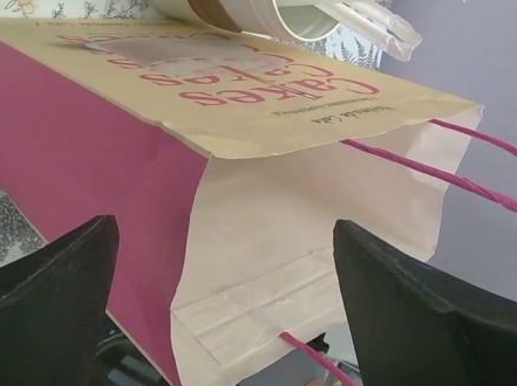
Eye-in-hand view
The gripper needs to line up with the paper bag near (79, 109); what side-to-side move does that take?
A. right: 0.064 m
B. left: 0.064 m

B.

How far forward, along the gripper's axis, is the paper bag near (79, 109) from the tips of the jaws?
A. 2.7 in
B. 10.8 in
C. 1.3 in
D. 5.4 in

A.

